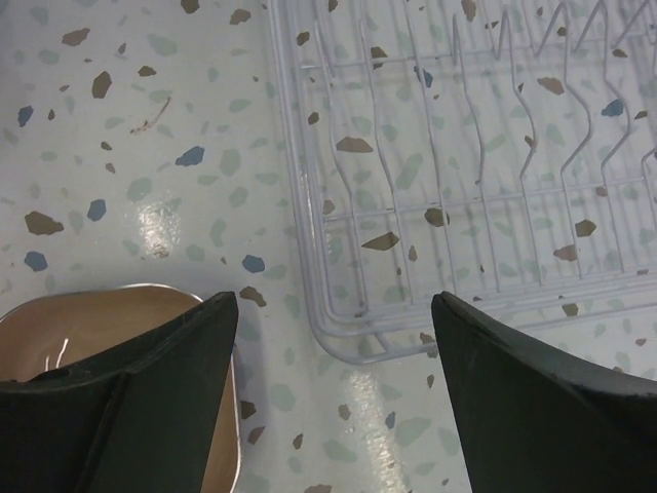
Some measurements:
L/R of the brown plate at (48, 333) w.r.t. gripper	left
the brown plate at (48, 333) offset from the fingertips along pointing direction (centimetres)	4.2
